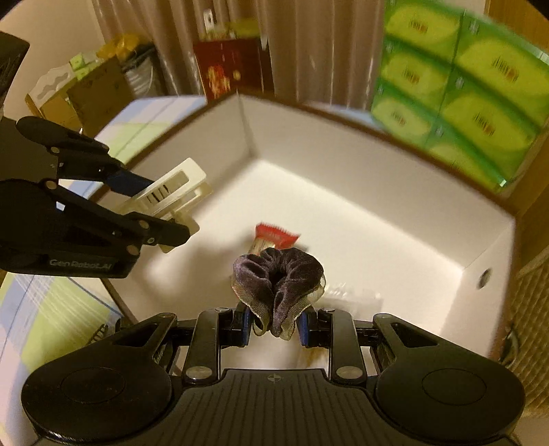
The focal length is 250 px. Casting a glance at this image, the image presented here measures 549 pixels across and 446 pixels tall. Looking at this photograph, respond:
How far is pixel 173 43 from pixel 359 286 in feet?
5.026

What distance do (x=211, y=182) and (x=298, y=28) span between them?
1.094 m

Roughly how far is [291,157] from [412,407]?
304 millimetres

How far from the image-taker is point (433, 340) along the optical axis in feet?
0.213

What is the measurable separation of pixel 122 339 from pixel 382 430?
0.250 ft

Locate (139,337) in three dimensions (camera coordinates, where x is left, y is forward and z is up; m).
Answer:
(0.044, 0.072, -0.033)

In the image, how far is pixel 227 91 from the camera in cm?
27.6

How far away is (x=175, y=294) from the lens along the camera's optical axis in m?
0.256

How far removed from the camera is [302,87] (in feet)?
3.923

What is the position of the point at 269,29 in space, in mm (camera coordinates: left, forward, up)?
(20, 927, 987)

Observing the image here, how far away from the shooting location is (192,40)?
101.0 cm

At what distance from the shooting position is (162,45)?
1053 millimetres

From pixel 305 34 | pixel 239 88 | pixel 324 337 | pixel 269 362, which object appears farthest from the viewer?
pixel 305 34

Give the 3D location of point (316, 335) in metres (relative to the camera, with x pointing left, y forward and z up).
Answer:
(-0.017, 0.092, -0.037)

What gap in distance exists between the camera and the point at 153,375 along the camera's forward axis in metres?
0.052

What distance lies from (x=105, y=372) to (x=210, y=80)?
402 mm

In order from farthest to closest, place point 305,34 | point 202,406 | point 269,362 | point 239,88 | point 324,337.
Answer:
point 305,34 → point 239,88 → point 269,362 → point 324,337 → point 202,406

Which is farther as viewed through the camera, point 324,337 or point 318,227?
point 318,227

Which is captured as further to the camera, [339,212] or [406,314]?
[339,212]

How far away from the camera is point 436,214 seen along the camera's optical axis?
0.724 ft

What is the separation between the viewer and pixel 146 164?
23.6cm

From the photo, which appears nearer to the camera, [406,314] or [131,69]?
[406,314]

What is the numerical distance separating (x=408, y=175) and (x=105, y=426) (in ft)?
0.855
